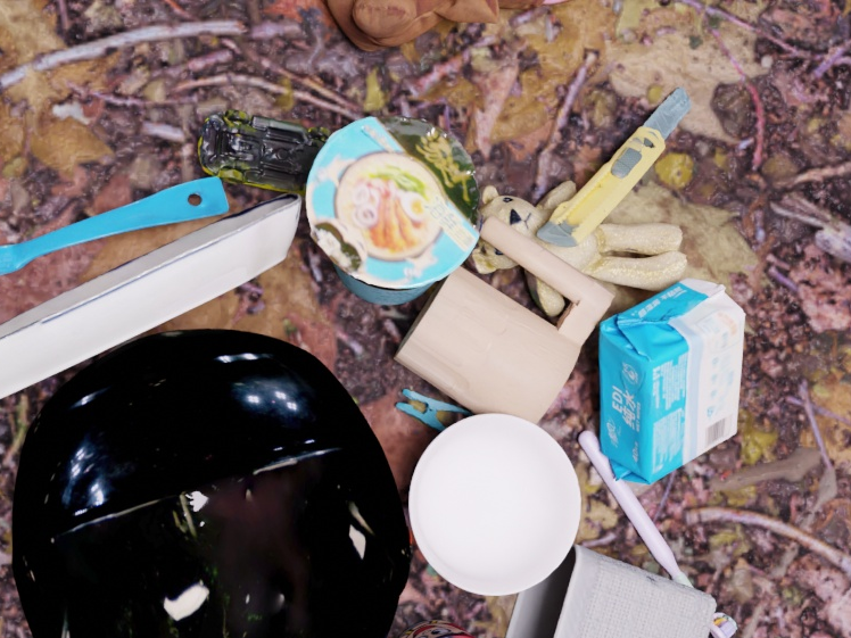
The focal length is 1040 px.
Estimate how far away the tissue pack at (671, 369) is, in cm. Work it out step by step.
Opposite edges: (671, 286), (671, 472)
Physical size ≈ 13.0 cm
Size in the image = 472 - 286 = 186 px
Distance from the camera = focal length × physical size / size in the image = 1040 × 13.0 / 186 = 72.7 cm
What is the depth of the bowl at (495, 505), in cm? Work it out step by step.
Opposite edges: (495, 413), (495, 596)
Physical size ≈ 12.4 cm
Size in the image = 596 - 413 = 183 px
Distance from the camera = focal length × physical size / size in the image = 1040 × 12.4 / 183 = 70.5 cm
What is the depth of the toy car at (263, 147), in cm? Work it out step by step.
Opposite edges: (198, 138), (312, 163)
Physical size ≈ 8.1 cm
Size in the image = √((312 - 198)² + (163 - 138)²) = 117 px
Distance from the camera = focal length × physical size / size in the image = 1040 × 8.1 / 117 = 72.0 cm
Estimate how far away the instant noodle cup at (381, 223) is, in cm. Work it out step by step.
Opposite edges: (394, 117), (394, 305)
Physical size ≈ 12.5 cm
Size in the image = 305 - 117 = 188 px
Distance from the camera = focal length × physical size / size in the image = 1040 × 12.5 / 188 = 69.1 cm
